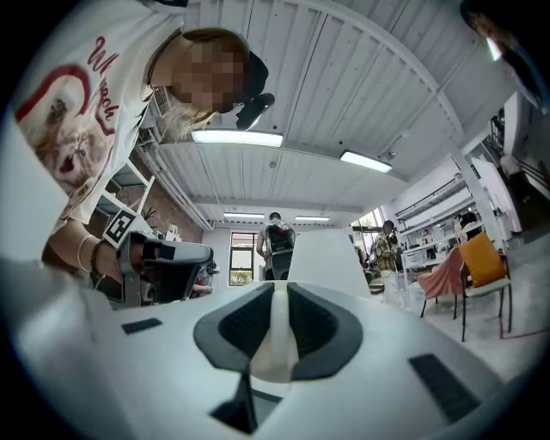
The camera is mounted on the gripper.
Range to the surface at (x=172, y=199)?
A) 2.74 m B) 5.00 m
A) 2.74 m
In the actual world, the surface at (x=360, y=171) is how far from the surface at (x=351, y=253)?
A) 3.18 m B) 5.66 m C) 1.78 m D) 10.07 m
A) 3.18 m
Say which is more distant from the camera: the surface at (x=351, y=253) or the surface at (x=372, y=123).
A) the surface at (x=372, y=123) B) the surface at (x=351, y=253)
A) the surface at (x=372, y=123)
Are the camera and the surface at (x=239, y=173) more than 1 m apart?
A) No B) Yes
B) Yes
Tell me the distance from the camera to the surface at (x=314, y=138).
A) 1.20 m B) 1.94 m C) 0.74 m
B) 1.94 m
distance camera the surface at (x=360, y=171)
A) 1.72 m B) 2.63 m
B) 2.63 m
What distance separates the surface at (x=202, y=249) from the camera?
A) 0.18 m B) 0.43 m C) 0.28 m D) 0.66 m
A) 0.18 m
